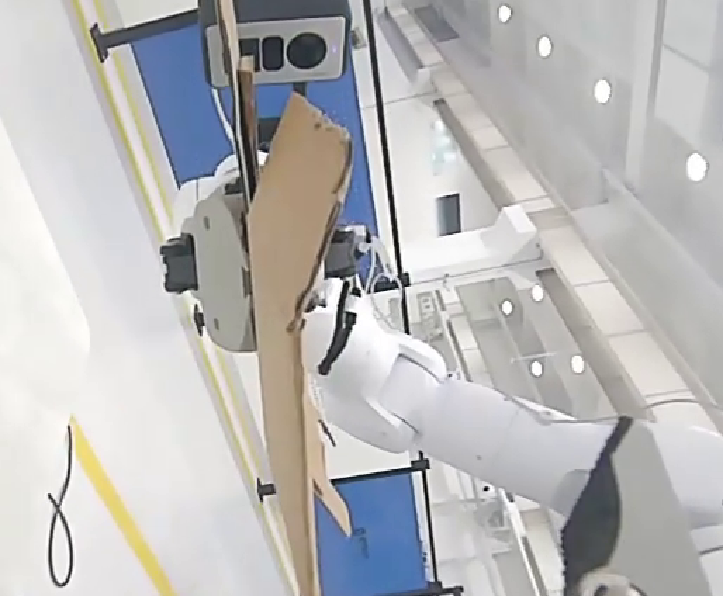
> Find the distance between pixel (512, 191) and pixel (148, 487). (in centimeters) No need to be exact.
around 496cm
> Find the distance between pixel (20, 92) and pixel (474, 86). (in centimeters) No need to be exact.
around 553cm
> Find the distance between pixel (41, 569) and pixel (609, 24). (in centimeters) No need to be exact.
around 570cm
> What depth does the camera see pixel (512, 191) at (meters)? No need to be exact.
around 6.55m
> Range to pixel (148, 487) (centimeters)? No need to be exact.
around 239cm
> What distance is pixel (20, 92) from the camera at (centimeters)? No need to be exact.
around 205cm
